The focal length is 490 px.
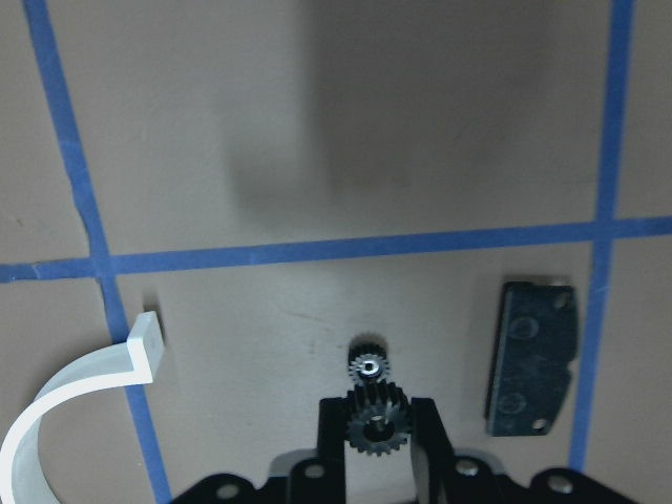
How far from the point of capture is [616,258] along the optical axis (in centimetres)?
24.2

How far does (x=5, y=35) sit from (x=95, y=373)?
0.150 meters

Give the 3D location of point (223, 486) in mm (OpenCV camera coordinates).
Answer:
(-25, 50, 104)

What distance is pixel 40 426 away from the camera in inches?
10.37

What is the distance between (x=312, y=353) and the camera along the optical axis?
254 mm

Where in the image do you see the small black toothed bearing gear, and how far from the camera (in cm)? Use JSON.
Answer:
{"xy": [375, 428], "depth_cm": 15.4}

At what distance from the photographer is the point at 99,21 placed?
0.197m

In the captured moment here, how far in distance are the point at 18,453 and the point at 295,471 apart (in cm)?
20.1

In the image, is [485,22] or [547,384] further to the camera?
[547,384]

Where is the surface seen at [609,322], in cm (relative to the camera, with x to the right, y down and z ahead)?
(14.2, 3.6, 25.5)

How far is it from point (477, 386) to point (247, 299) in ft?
0.434

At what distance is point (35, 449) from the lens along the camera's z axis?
26.5cm

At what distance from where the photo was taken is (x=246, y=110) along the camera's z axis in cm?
21.1

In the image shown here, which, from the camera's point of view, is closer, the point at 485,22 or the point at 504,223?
the point at 485,22

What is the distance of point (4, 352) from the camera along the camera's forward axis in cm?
24.7

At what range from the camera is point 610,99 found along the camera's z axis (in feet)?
0.705

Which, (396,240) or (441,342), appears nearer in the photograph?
(396,240)

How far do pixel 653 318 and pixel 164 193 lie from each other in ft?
0.835
